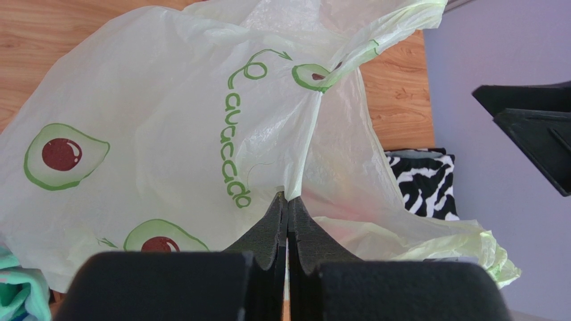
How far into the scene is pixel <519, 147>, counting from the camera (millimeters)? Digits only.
229
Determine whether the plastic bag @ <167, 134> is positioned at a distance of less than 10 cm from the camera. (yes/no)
no
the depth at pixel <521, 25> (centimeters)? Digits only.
71.4
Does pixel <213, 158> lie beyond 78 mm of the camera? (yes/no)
yes
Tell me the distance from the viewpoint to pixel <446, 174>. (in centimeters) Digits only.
81.8
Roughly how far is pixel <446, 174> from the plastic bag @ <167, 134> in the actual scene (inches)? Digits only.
32.0
